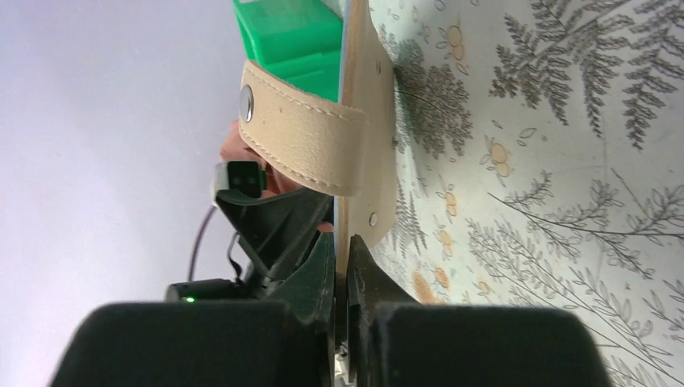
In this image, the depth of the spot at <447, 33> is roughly 0.170 m.
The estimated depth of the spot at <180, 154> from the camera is 0.690 m.
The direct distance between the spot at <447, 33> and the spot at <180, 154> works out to 0.643 m.
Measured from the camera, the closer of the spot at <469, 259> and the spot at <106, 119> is the spot at <469, 259>.
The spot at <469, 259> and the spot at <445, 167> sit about 0.061 m from each other.
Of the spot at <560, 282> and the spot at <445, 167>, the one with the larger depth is the spot at <445, 167>.
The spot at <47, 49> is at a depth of 0.577 m.
